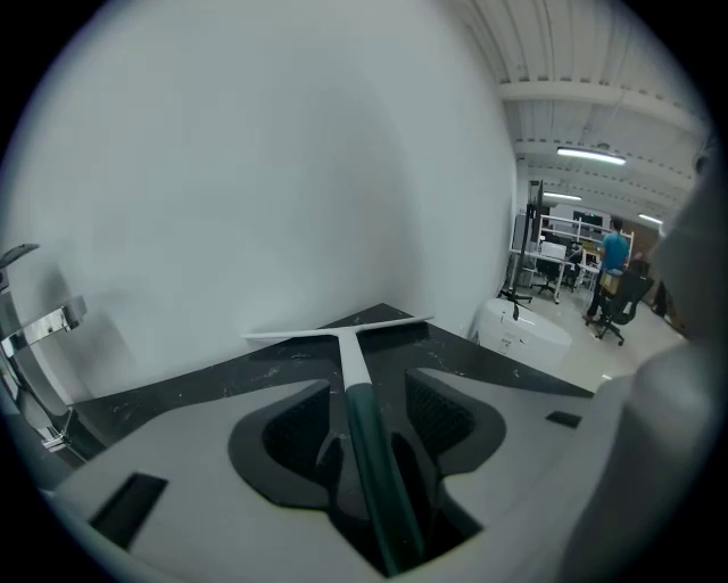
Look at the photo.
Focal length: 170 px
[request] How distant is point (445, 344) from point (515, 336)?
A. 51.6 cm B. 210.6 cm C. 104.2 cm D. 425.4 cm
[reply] C. 104.2 cm
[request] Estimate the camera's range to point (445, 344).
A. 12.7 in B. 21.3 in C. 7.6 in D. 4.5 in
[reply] C. 7.6 in
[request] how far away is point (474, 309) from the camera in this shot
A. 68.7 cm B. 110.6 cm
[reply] B. 110.6 cm
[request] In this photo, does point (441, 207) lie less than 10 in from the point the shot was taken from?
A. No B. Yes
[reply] A. No
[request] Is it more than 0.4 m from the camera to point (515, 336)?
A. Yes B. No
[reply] A. Yes
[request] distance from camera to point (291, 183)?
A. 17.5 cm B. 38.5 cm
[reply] A. 17.5 cm
